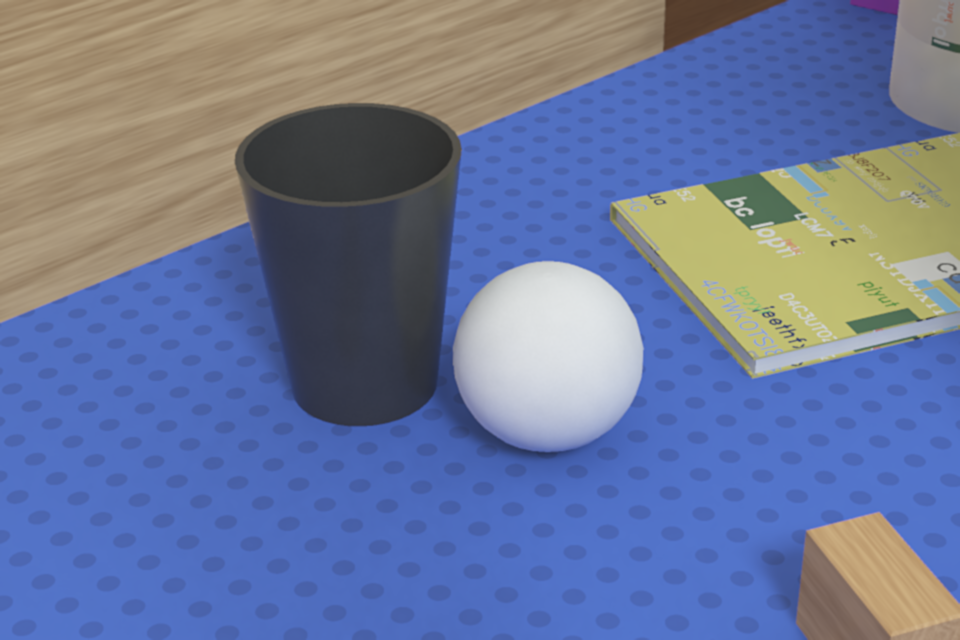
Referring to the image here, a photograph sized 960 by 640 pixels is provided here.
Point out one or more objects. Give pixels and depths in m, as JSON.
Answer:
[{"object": "cup", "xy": [355, 255], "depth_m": 0.564}]

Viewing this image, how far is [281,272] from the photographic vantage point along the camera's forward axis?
58.0 centimetres

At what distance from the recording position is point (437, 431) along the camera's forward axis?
61.1 centimetres

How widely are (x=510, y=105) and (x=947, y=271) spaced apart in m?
0.587

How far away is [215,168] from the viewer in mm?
1066

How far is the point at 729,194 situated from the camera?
73.8 cm

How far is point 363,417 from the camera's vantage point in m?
0.611

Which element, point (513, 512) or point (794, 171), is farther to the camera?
point (794, 171)

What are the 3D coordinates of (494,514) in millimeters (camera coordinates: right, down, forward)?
(5, 66, 570)

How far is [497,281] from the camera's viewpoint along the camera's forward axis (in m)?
0.580

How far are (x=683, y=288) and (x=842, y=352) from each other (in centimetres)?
7.2

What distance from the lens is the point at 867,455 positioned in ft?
1.947

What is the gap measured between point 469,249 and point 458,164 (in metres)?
0.145

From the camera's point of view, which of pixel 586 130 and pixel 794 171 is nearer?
pixel 794 171

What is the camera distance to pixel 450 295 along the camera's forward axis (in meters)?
0.689

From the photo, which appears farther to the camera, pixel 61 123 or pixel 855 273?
pixel 61 123

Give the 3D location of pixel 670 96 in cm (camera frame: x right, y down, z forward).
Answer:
(9.6, -11.2, 84.5)

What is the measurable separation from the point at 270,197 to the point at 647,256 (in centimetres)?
20.7
